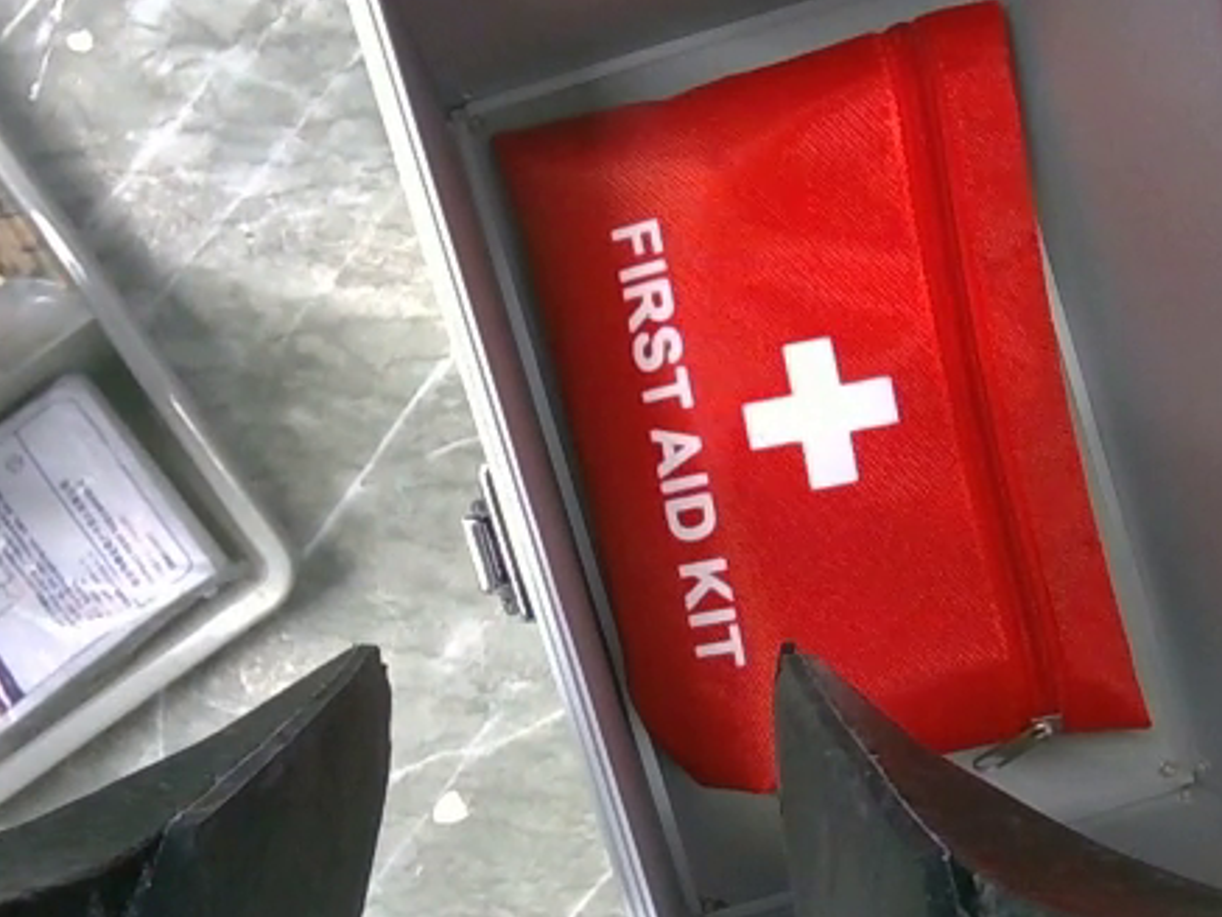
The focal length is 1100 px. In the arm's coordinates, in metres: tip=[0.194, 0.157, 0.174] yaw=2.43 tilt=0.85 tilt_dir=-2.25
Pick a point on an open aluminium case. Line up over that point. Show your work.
Open aluminium case: pixel (1100, 40)
Going straight down, the gripper lands at: (623, 599)
Offset right in the image ≈ 0.109 m
Offset up in the image ≈ 0.129 m
Image right, in the arm's axes = (cos(yaw), sin(yaw)) = (cos(2.43), sin(2.43)) = (-0.757, 0.653)
Image up, in the arm's axes = (-sin(yaw), cos(yaw)) = (-0.653, -0.757)
Move = offset right × image right + offset up × image up = 0.109 × (-0.757, 0.653) + 0.129 × (-0.653, -0.757) = (-0.167, -0.026) m
New position = tip + move = (0.194, 0.157) + (-0.167, -0.026) = (0.027, 0.131) m
Length of the move = √((-0.167)² + (-0.026)²) = 0.169 m
Lined up to begin with (within 0.02 m)? 0.169 ≥ 0.02, so no
